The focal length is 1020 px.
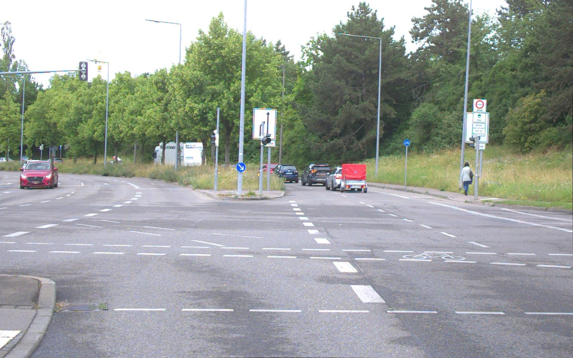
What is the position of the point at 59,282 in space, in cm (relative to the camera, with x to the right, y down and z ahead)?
(-272, 128, 1237)

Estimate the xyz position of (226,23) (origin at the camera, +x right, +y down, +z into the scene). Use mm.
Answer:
(-3561, -9312, 62875)

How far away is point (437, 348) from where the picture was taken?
27.8ft

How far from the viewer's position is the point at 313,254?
16869 millimetres

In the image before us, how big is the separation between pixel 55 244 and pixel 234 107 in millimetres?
43083

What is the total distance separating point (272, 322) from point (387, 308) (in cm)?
150

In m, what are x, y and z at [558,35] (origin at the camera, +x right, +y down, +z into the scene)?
(19.18, -9.72, 71.68)

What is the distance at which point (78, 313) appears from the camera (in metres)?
10.1

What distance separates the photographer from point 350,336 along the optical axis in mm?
8926

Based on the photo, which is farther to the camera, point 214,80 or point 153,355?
point 214,80

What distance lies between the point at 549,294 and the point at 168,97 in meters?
67.8

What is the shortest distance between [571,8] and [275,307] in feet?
206

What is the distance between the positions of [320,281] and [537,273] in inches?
135

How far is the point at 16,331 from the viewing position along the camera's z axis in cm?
879

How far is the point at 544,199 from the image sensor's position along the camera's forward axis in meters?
42.2

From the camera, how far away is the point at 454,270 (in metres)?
14.6

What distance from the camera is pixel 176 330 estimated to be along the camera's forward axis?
30.3 ft

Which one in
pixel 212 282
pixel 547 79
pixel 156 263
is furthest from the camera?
pixel 547 79

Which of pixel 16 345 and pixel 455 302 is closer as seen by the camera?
pixel 16 345

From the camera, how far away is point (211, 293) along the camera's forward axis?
38.1ft

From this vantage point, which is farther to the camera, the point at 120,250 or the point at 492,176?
the point at 492,176

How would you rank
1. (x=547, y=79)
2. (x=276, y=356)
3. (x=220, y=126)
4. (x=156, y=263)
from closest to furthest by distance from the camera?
(x=276, y=356) < (x=156, y=263) < (x=220, y=126) < (x=547, y=79)

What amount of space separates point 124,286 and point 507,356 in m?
5.32
